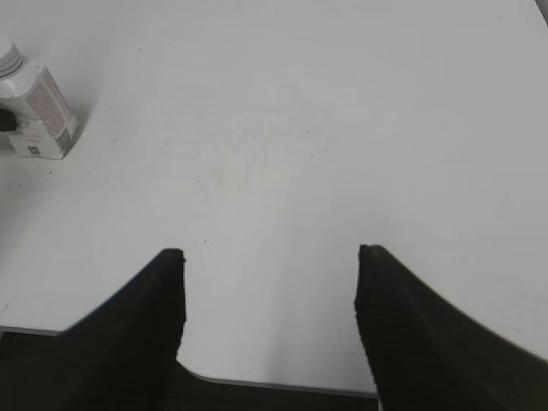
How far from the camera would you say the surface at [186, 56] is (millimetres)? About 543 mm
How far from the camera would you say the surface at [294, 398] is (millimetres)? About 315 mm
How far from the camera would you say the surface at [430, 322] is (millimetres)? About 80 mm
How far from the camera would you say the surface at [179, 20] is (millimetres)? About 595 mm
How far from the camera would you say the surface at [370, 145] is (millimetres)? About 441 mm
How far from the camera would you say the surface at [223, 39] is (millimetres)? About 564 mm
